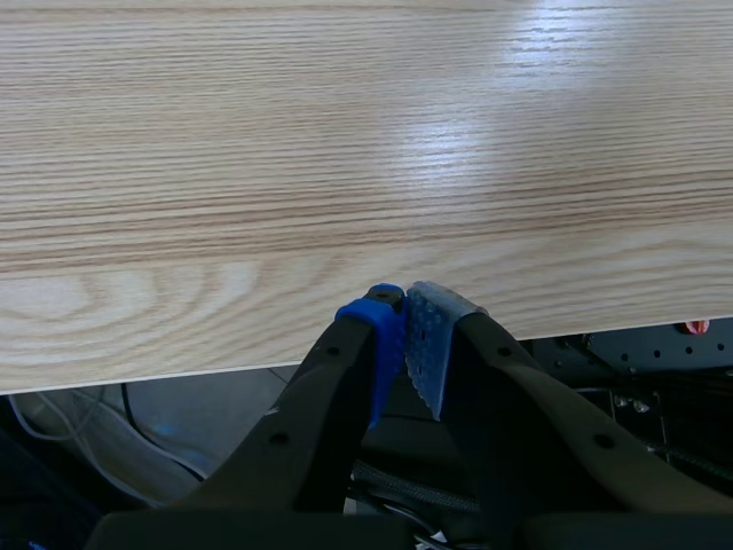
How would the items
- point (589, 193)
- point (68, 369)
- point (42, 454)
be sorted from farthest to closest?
point (42, 454), point (589, 193), point (68, 369)

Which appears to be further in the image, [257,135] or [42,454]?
[42,454]

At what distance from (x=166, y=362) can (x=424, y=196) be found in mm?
100

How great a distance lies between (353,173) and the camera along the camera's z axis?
0.502 feet

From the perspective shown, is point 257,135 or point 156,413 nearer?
point 257,135

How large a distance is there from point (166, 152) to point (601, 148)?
152mm

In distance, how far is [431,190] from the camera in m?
0.155

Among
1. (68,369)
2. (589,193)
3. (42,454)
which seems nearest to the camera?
(68,369)

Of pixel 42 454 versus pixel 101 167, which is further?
pixel 42 454

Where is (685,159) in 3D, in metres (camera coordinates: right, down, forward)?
(0.117, -0.046, 0.165)

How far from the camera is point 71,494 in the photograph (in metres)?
0.732

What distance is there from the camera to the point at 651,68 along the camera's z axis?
0.168 m

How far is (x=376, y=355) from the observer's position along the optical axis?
106mm

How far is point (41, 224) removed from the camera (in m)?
0.142

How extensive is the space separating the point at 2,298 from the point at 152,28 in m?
0.101

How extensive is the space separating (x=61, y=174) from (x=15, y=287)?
0.126ft

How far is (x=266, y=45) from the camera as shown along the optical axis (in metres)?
0.155

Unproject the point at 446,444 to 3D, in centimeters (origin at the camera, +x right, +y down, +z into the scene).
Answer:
(6.2, 13.0, 36.4)

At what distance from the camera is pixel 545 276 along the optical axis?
0.155m

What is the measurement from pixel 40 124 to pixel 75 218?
34 mm

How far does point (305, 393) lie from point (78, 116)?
13.2 centimetres

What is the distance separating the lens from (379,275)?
150 mm

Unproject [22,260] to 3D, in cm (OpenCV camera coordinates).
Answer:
(-10.9, -0.7, 14.0)
